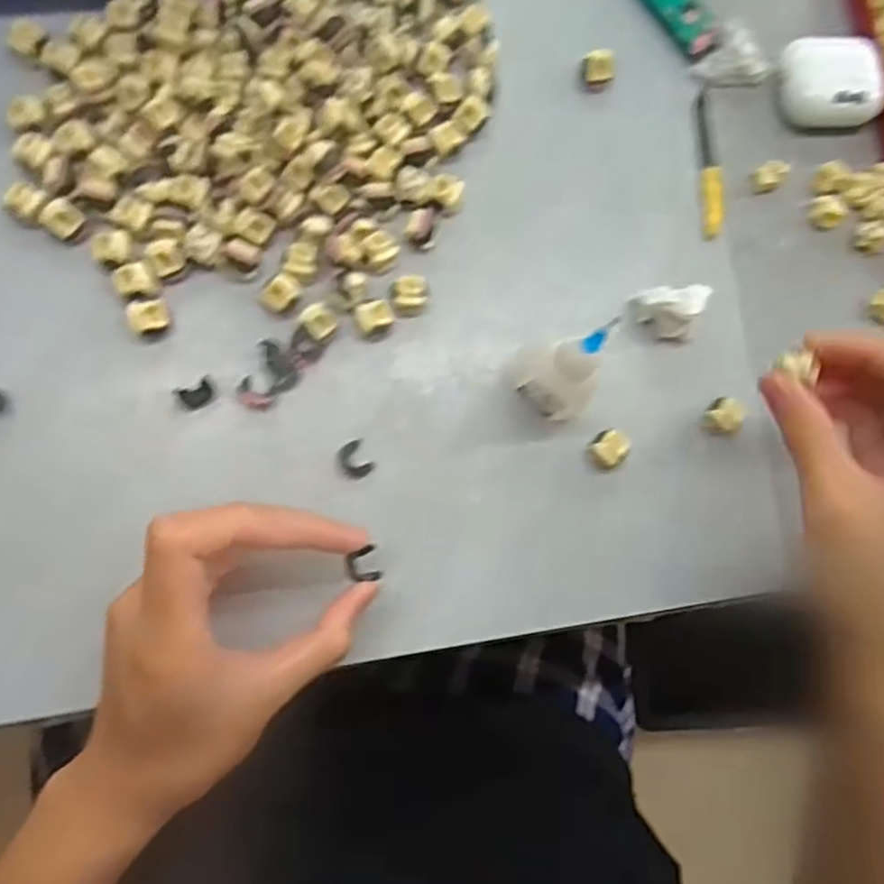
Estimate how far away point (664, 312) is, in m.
0.33
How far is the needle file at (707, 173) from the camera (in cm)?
36.5
